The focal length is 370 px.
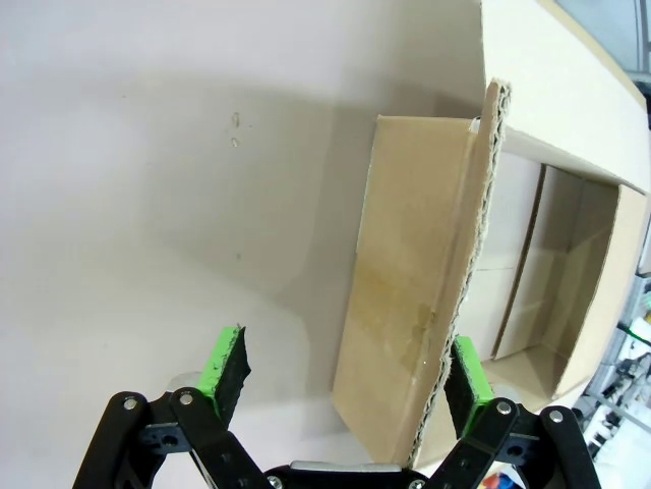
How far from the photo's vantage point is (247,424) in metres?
0.305

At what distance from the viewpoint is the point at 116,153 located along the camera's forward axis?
20.0cm

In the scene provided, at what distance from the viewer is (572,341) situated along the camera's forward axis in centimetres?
41.5

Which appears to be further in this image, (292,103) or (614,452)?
(614,452)

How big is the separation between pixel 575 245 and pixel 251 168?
16.92 inches

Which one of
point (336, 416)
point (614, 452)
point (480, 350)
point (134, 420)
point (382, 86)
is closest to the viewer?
point (134, 420)

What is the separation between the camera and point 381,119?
0.258m

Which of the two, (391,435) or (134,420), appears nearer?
(134,420)

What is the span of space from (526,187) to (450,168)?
0.240 metres

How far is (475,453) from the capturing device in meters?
0.074

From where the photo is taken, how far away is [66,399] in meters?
0.227

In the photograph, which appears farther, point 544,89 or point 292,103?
point 292,103

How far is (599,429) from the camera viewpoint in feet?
4.296

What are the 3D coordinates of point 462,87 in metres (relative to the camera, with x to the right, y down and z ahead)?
(0.120, -0.143, 0.288)

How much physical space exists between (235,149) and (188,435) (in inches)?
7.52

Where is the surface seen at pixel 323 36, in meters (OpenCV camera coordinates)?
(-0.001, -0.149, 0.229)

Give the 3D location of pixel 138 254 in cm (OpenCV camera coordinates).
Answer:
(-12.5, 0.3, 22.5)

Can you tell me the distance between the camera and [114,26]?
17.3cm

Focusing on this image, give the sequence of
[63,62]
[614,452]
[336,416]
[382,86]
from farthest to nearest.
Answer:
[614,452] > [336,416] > [382,86] > [63,62]

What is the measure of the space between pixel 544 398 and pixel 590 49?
1.169 ft

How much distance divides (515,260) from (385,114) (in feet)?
0.777

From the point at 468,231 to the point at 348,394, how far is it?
19.5 cm

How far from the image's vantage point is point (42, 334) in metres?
0.207
